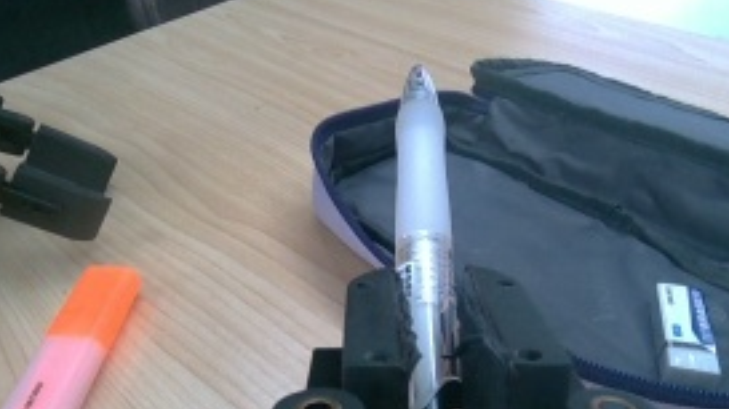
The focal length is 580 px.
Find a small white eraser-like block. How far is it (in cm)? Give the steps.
Position in the image: (690, 362)
Edges: (661, 336), (712, 333)
Span in pixels = √((712 − 661)² + (336 − 333)²) = 51 px
True span ≈ 1.9 cm
Depth = focal length × true span / span in pixels = 580 × 1.9 / 51 = 21.6 cm
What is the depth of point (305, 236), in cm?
28.5
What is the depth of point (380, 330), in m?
0.082
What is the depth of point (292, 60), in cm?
43.1
